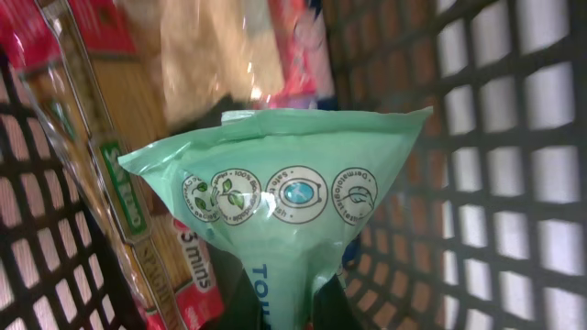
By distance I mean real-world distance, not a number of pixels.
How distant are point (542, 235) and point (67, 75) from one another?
0.952 feet

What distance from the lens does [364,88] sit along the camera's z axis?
24.0cm

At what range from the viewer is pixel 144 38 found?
23.3 cm

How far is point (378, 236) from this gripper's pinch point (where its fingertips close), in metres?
0.192

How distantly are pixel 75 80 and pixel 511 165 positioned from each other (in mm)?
264

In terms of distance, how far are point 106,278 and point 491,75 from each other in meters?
0.296

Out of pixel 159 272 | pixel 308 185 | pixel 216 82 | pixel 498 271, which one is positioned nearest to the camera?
pixel 308 185

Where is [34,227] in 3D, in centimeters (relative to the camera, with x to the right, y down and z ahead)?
(-15.4, 3.8, 17.7)

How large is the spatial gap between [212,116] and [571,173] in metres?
0.242

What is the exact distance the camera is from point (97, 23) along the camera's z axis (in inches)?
8.06

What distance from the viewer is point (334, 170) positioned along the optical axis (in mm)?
76

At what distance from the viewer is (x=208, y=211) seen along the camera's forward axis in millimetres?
83

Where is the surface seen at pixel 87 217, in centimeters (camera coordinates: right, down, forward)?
(-15.7, 4.2, 22.8)

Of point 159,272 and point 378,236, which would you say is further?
point 378,236

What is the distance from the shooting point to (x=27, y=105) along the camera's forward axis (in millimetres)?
189

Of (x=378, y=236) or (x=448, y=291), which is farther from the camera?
(x=378, y=236)

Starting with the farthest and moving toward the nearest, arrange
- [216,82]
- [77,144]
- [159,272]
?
1. [216,82]
2. [159,272]
3. [77,144]

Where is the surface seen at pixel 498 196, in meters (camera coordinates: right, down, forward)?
(0.115, 0.018, 0.164)

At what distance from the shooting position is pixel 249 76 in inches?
9.17

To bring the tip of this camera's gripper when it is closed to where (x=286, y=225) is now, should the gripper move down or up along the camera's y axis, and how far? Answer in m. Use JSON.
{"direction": "up", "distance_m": 0.020}

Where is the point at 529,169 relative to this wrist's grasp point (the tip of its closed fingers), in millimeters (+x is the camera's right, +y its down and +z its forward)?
(119, -32, 52)

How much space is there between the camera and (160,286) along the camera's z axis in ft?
0.731

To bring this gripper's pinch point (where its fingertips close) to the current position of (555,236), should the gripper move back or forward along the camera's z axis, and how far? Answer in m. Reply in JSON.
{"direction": "forward", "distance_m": 0.049}

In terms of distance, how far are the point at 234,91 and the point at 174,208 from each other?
0.577 feet

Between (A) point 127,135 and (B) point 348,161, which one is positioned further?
(A) point 127,135

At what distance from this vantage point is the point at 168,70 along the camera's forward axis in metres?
0.240
